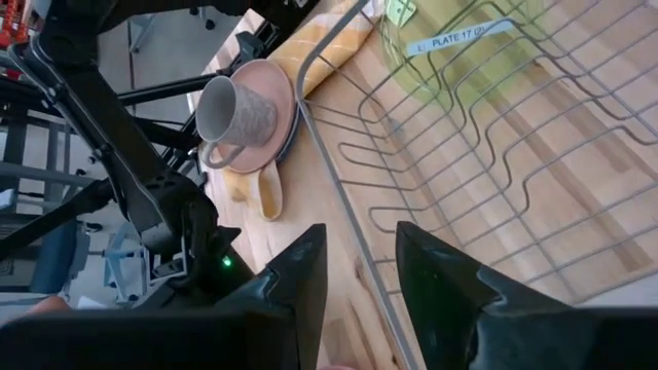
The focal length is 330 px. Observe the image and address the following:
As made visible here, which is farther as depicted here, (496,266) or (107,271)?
(107,271)

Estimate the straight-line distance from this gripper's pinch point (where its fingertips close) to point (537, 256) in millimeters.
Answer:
274

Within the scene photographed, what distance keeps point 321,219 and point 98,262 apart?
352.4 cm

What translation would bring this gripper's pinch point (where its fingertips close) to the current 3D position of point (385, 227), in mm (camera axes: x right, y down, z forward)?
(61, 36, 308)

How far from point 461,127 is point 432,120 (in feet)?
0.129

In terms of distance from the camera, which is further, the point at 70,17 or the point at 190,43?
the point at 190,43

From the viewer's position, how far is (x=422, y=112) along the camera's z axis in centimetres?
41.3

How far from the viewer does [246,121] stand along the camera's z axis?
504 mm

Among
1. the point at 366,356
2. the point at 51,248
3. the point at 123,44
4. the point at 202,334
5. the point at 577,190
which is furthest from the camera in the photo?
the point at 123,44

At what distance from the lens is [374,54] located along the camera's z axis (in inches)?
19.00

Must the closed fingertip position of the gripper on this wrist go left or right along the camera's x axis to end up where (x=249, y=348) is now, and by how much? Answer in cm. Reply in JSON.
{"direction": "left", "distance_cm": 2.0}

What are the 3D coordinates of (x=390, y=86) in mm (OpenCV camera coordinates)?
(85, -133, 454)

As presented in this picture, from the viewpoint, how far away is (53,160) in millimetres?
3233

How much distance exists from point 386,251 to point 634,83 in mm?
286

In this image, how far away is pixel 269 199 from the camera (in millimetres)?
541

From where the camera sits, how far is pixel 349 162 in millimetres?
476

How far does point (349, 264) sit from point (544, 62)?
319 millimetres

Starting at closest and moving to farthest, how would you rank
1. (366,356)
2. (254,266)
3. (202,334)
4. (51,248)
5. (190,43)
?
(202,334)
(366,356)
(254,266)
(190,43)
(51,248)

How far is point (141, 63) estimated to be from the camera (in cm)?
304.1

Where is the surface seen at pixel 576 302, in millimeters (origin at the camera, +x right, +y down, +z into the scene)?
(213, 102, 281)

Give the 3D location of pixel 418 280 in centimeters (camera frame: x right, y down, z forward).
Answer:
(2.3, 2.4, 8.4)

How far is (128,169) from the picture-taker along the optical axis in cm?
31.3

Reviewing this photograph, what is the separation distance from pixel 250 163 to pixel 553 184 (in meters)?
0.427

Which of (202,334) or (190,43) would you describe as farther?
(190,43)

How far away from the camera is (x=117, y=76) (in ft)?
11.178

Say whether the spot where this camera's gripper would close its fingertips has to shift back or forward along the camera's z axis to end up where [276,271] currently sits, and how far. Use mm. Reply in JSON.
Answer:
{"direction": "back", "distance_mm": 37}

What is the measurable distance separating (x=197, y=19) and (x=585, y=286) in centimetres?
276.8
